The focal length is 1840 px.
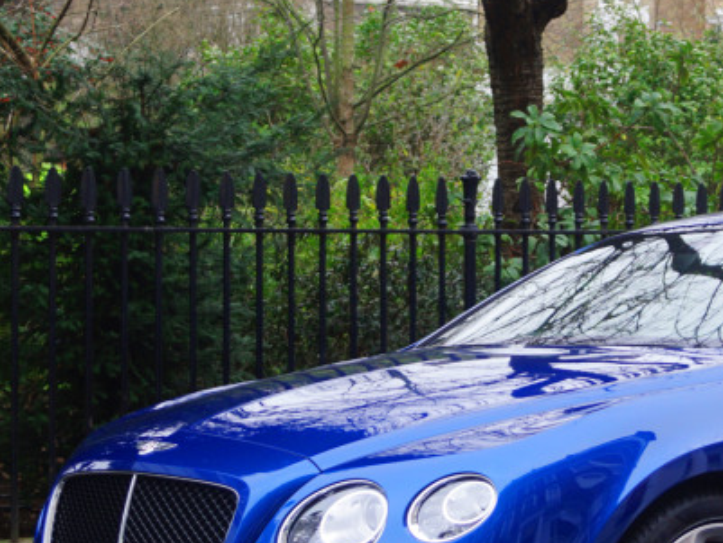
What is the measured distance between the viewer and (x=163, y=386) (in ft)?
27.1

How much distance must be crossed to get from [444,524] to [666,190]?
26.4 ft

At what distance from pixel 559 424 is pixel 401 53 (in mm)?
22717

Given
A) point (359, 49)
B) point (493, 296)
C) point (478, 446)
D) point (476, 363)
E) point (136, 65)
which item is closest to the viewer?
point (478, 446)

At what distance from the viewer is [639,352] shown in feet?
16.5

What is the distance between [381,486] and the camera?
424 cm

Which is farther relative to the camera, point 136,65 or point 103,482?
point 136,65

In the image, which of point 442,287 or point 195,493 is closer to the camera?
point 195,493

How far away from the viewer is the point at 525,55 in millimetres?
12732

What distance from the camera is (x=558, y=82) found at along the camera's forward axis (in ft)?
45.7

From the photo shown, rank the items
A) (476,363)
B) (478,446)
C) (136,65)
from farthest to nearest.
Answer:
(136,65) > (476,363) > (478,446)

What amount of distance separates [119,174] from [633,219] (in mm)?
2949

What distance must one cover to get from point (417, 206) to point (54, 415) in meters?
1.96

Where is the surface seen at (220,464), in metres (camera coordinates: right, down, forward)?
(-0.34, 0.47, 4.49)

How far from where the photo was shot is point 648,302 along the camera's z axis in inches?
216

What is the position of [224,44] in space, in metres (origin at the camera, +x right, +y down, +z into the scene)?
(-2.25, -3.74, 30.42)

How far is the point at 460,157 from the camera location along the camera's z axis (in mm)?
27223

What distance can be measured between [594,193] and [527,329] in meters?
6.13

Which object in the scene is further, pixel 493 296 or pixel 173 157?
pixel 173 157

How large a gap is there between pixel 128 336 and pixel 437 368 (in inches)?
131

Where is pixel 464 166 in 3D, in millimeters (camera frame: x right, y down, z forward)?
(1521, -1543, 27082)

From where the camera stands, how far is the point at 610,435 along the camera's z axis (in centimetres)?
435

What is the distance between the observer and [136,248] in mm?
8250
